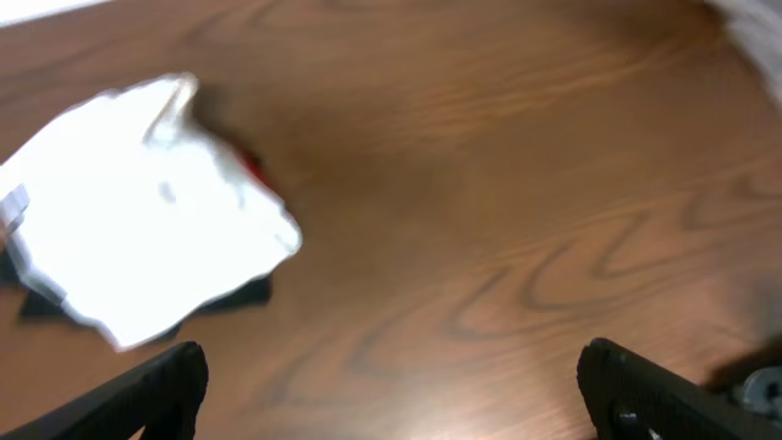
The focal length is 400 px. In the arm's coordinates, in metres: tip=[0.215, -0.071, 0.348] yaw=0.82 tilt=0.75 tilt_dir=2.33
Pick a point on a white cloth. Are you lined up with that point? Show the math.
White cloth: at (155, 226)
Going straight down, the gripper lands at: (375, 343)
Offset right in the image ≈ -0.187 m
Offset up in the image ≈ 0.094 m
Image right, in the arm's axes = (cos(yaw), sin(yaw)) = (cos(0.82), sin(0.82)) = (0.682, 0.731)
Image up, in the arm's axes = (-sin(yaw), cos(yaw)) = (-0.731, 0.682)
Move = offset right × image right + offset up × image up = -0.187 × (0.682, 0.731) + 0.094 × (-0.731, 0.682) = (-0.196, -0.073) m
Goal = tip + move = (0.215, -0.071) + (-0.196, -0.073) = (0.019, -0.144) m
Distance to move = √((-0.196)² + (-0.073)²) = 0.209 m
Lined up (within 0.02 m)? 0.209 ≥ 0.02, so no
